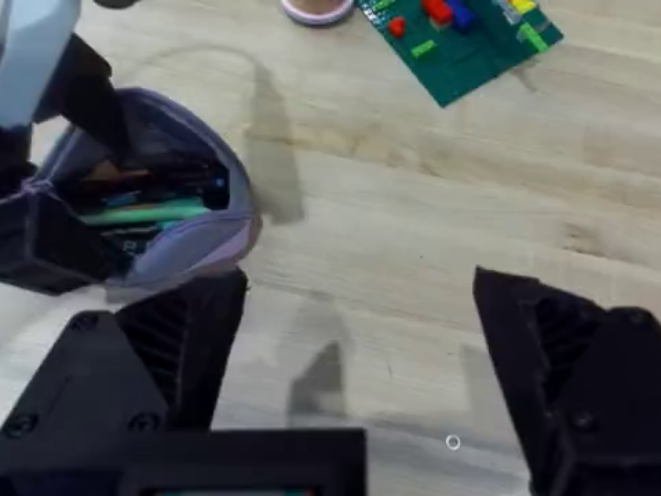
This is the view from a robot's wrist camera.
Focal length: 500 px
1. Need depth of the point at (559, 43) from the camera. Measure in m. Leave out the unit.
0.510
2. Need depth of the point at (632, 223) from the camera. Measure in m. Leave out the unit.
0.447
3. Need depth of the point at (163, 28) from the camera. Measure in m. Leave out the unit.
0.522
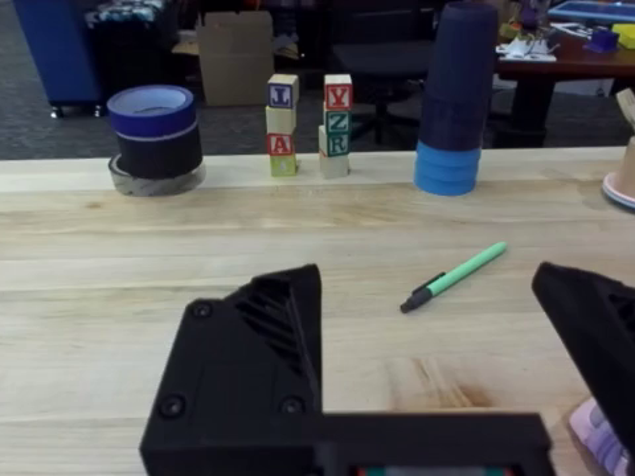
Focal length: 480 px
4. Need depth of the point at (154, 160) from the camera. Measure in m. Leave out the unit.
0.547
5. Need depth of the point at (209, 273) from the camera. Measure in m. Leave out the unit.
0.460
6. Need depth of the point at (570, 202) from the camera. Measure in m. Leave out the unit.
0.551
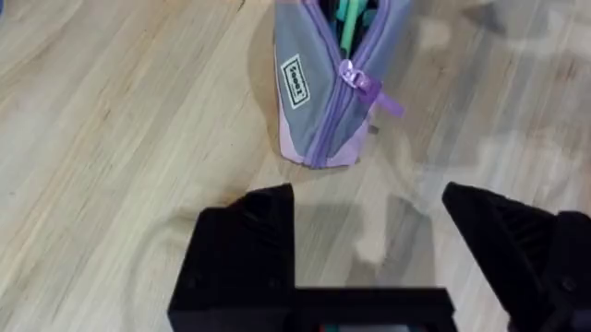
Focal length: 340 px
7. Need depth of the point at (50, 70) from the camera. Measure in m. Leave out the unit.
0.313
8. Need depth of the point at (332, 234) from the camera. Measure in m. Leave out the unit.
0.300
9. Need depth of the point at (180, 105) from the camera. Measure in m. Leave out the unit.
0.314
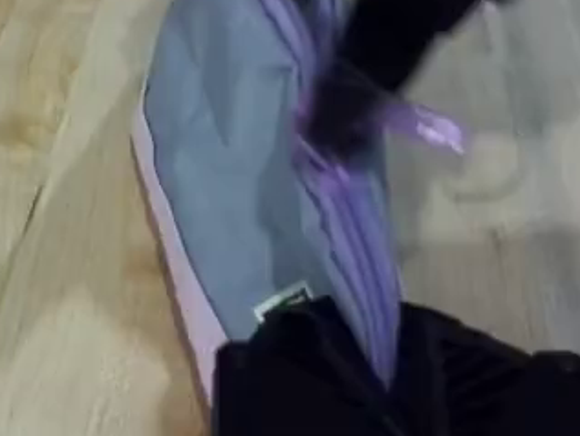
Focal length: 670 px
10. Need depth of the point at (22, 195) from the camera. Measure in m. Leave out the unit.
0.288
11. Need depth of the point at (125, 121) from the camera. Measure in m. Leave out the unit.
0.326
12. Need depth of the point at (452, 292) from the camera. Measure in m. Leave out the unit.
0.302
